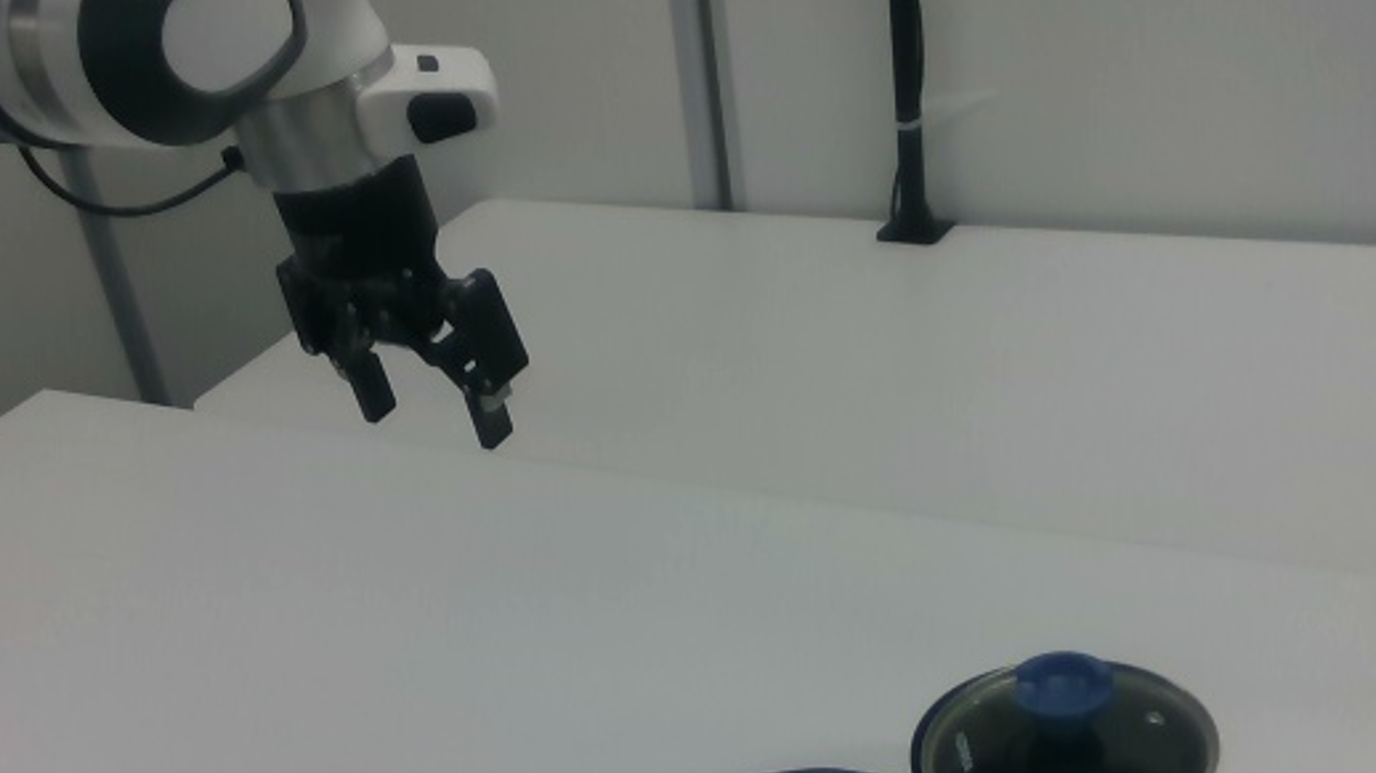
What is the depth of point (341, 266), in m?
0.821
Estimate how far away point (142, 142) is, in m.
0.695
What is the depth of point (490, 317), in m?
0.841
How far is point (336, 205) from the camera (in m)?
0.800
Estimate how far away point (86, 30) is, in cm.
65.6
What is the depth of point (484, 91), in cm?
78.8
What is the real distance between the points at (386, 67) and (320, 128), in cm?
4.7
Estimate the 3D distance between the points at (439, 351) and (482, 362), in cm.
2.8
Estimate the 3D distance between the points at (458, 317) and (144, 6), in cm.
22.4
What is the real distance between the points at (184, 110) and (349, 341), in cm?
21.8
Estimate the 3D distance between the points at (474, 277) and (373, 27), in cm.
13.0
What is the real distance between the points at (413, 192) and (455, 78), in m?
0.065
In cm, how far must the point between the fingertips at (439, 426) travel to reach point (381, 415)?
4.4
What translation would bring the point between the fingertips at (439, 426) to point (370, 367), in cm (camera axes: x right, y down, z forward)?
-4.1, -3.4, 0.7
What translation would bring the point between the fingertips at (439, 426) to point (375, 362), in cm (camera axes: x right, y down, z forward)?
-3.8, -3.8, 1.0
